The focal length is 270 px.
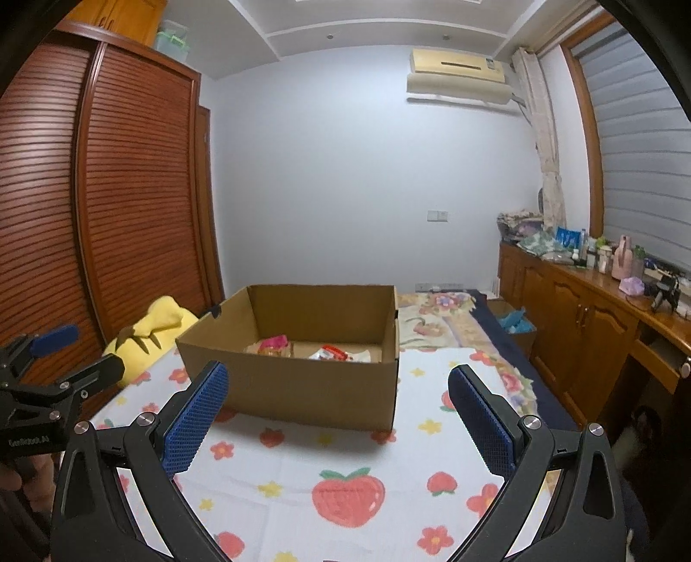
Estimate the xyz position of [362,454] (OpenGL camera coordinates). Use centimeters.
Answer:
(2.8, -20.4, -27.6)

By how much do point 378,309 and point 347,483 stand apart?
1.039ft

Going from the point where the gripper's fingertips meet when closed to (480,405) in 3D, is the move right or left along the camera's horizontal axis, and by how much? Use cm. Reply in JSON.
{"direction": "right", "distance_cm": 4.9}

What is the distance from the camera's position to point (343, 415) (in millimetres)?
305

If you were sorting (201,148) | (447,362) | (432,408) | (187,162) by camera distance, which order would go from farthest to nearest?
(201,148) → (187,162) → (447,362) → (432,408)

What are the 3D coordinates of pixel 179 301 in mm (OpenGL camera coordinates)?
(-760, -71, -1103)

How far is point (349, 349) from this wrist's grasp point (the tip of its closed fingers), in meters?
0.385

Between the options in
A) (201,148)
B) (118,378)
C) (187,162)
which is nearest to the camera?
(118,378)

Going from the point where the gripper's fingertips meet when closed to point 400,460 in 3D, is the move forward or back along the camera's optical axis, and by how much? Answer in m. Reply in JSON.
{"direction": "forward", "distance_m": 0.131}

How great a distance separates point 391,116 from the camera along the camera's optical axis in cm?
176.6

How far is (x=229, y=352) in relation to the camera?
0.296m

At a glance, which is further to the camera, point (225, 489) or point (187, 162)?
point (187, 162)

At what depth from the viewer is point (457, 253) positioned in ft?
6.716

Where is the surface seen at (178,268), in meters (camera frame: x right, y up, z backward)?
(-0.761, 0.083, -1.101)

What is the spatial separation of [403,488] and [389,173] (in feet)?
6.737

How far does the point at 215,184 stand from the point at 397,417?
8.010 feet

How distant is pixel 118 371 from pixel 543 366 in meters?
1.871

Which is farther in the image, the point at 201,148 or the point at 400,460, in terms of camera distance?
the point at 201,148

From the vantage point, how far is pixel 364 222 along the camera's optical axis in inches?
81.96

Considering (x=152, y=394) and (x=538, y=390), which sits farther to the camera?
(x=538, y=390)

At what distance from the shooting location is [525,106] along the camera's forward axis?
1468 mm

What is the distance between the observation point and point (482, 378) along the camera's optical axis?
1.232ft

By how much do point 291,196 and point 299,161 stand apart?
0.992 ft

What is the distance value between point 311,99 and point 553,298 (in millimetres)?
2278

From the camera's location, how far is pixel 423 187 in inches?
75.67

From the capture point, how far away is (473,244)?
1.999m

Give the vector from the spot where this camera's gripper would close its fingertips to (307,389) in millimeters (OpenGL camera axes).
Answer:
(-38, -86, -167)
